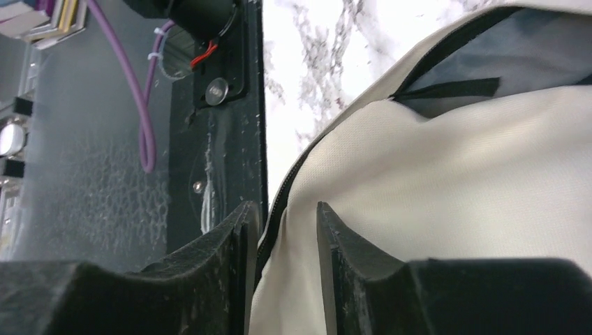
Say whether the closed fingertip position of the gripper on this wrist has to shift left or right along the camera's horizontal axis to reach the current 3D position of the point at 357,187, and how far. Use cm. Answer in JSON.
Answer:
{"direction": "right", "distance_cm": 3.8}

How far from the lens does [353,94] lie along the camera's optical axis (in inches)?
9.76

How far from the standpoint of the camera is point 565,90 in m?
0.14

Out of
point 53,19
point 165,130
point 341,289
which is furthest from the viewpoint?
point 53,19

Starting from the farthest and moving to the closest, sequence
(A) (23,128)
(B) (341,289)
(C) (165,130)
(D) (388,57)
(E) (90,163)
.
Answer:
1. (A) (23,128)
2. (E) (90,163)
3. (C) (165,130)
4. (D) (388,57)
5. (B) (341,289)

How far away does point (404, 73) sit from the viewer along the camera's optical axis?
16.6 cm

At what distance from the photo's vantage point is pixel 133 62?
415 millimetres

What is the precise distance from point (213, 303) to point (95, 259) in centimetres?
39.1

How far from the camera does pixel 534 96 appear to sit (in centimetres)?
14.5

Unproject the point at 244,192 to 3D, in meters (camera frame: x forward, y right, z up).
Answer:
(0.284, -0.050, -0.022)

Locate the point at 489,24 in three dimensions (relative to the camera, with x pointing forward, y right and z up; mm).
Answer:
(149, 96, 73)

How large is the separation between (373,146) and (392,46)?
12.5 cm

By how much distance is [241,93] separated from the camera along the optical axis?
30.3 centimetres

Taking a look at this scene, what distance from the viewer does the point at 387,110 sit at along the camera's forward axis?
0.15m

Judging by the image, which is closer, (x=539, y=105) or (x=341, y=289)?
(x=341, y=289)

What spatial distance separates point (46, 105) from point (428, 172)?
2.117 feet

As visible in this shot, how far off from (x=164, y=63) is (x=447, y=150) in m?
0.35

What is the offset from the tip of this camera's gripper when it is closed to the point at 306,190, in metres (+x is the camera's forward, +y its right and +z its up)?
(0.015, 0.010, 0.008)

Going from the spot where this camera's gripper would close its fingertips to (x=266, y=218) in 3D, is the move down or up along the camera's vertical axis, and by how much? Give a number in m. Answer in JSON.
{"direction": "down", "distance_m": 0.025}

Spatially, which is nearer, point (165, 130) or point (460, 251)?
point (460, 251)

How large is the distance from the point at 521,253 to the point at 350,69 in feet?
0.58

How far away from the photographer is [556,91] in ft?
0.47

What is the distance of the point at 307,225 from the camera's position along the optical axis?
17.5 cm

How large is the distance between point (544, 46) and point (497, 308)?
176 mm

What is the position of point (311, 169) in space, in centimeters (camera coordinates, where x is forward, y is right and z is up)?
(15.9, 0.7, 0.0)

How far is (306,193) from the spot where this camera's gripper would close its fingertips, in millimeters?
20

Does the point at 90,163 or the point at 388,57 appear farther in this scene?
the point at 90,163
